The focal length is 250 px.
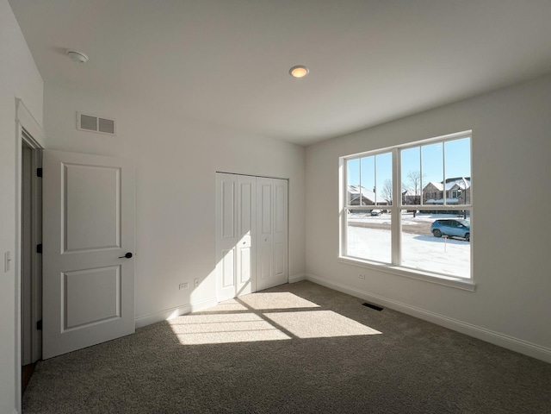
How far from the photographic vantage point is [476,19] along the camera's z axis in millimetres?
1690

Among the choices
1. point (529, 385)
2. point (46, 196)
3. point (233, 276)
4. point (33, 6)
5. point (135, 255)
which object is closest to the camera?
point (33, 6)

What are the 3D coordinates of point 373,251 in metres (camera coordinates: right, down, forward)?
(1.59, 0.72, 4.07)

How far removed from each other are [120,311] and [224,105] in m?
2.71

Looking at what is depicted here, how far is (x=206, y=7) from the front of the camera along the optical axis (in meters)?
1.60

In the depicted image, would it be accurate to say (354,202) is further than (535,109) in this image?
Yes

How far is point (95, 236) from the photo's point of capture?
271cm

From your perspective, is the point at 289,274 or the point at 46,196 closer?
the point at 46,196

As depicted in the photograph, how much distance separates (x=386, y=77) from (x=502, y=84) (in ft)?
4.17

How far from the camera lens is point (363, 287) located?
4.02 m

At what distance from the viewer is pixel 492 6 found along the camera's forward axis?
1.59 meters

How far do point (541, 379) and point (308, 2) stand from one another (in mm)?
3515

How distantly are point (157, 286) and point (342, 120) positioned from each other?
11.1 ft

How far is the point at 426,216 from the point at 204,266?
3.22 meters

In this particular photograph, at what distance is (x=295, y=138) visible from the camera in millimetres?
4523

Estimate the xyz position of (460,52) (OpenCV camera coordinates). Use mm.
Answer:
(1507, -1261, 2033)

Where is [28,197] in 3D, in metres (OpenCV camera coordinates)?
(-2.40, -0.09, 2.42)

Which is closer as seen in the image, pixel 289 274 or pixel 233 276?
pixel 233 276

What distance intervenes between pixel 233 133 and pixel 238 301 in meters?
2.65

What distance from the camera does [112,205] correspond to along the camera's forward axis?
9.18ft

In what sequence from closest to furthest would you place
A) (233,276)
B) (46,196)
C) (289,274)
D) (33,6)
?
(33,6) → (46,196) → (233,276) → (289,274)

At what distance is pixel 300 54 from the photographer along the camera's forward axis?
2078mm

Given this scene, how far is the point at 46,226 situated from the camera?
2461mm
